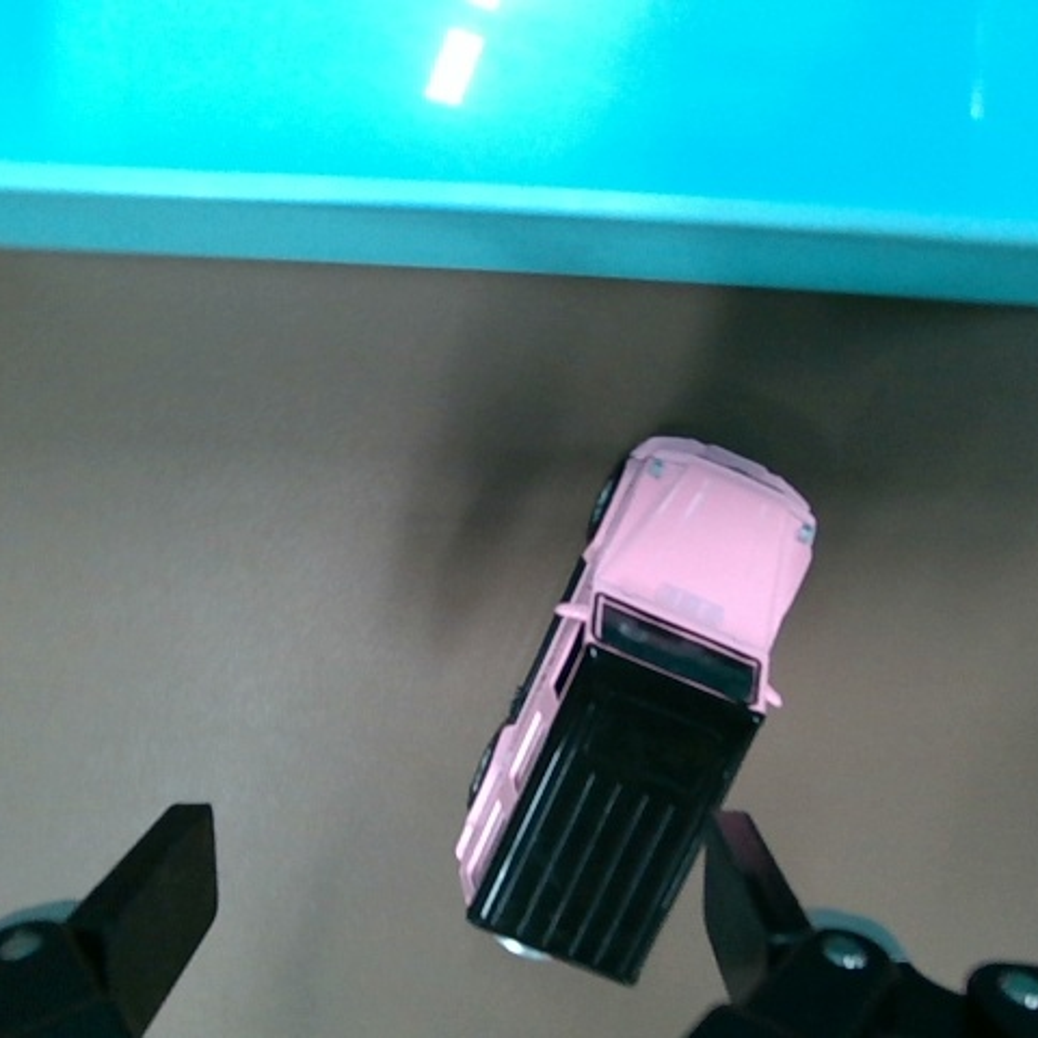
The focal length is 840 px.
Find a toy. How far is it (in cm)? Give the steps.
Location: (643, 701)
Endpoints: (531, 955), (749, 463)
Size in pixels = sqrt((749 - 531)^2 + (955 - 463)^2) = 538 px
True size ≈ 12.4 cm
Depth = focal length * true size / size in pixels = 840 * 12.4 / 538 = 19.4 cm
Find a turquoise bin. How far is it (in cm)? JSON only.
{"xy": [956, 150], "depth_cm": 21.2}
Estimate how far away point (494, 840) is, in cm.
18.6
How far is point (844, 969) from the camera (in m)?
0.100
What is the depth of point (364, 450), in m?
0.224
